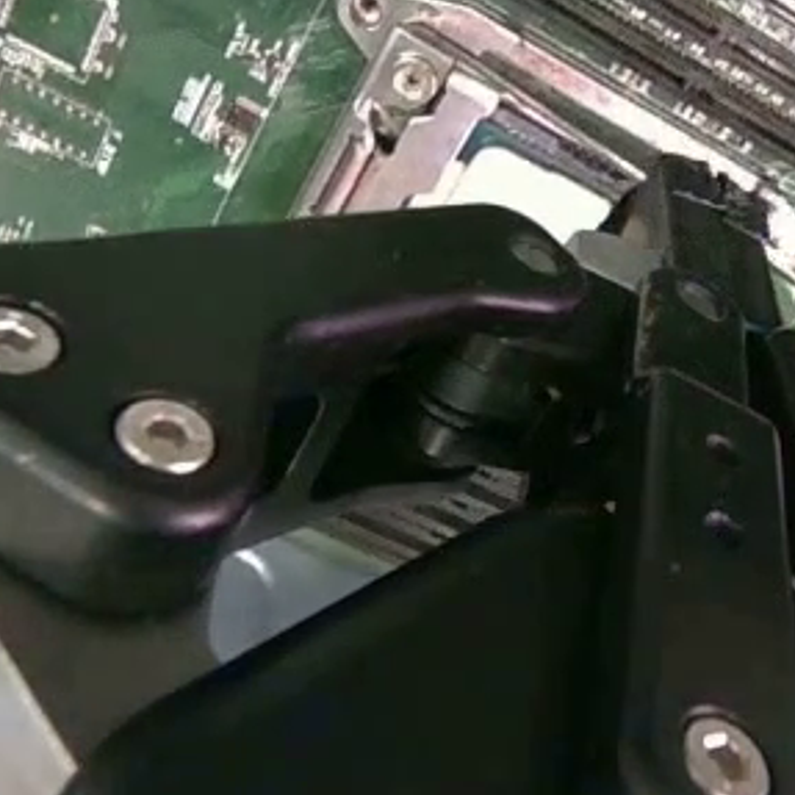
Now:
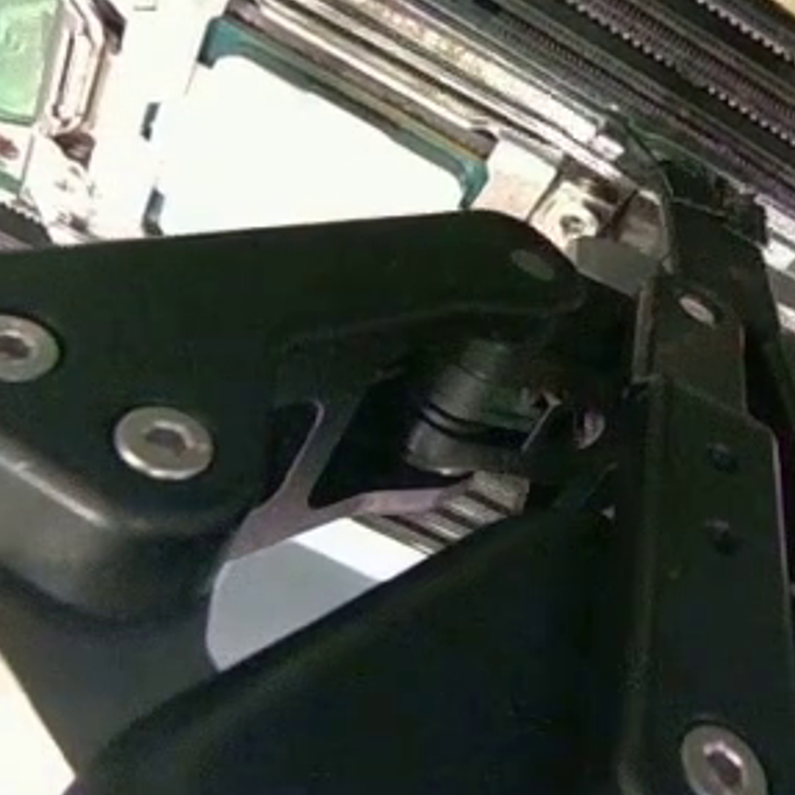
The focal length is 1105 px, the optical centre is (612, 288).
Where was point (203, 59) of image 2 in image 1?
[463, 154]
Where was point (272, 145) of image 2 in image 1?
hidden
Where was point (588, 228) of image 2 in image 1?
hidden
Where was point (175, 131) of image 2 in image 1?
hidden
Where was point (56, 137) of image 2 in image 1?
hidden
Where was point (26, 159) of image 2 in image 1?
hidden
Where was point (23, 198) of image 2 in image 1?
hidden
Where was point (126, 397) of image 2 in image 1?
on the gripper
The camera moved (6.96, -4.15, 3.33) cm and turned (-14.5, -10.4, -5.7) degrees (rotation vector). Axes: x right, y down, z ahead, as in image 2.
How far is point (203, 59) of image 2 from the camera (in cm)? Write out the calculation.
Match in image 1: (463, 154)
Lens distortion: small
Without the rotation = (463, 154) rotated by (14.5, 10.4, 5.7) degrees = (692, -149)
Shift in x = 692 - 203 = 489 px
Pixels from centre = 692 - 612 = 80 px
Depth = (focal length * move right - pixels from centre * move ahead) / shift = (1105 * 6.96 - 80 * 3.33) / 489 = (7690.8 - 266.4) / 489 = 7424.4 / 489 = 15.2 cm
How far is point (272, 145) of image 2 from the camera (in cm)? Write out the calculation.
Match in image 1: hidden, so can't triangulate
Depth ≈ 15.8 cm
